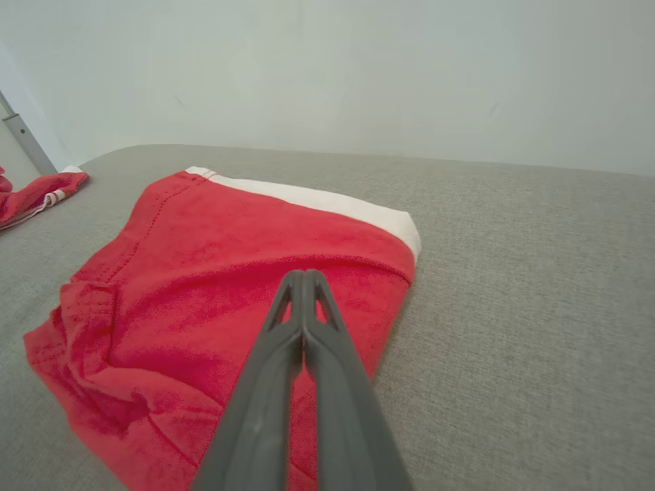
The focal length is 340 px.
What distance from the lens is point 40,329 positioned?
5.94 inches

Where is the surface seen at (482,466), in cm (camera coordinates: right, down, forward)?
(5.9, 8.4, 12.8)

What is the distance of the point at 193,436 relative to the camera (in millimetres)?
108

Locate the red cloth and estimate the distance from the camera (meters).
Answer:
(206, 286), 0.152 meters

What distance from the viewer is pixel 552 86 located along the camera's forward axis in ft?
1.244

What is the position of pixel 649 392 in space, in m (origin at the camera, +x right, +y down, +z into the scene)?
(0.134, 0.061, 0.139)

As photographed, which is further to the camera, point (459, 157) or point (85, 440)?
point (459, 157)

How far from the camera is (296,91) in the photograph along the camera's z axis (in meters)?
0.520

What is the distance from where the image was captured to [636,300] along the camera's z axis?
0.568 feet

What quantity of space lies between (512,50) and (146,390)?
0.463m

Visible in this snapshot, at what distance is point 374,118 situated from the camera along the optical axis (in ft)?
1.617

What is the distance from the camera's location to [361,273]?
162 millimetres

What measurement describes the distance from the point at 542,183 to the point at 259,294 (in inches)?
10.06

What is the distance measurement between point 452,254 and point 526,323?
0.059 meters

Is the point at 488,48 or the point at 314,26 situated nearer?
the point at 488,48

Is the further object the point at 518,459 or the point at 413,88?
the point at 413,88

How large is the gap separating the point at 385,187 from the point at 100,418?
0.251m

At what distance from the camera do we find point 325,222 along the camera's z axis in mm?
174
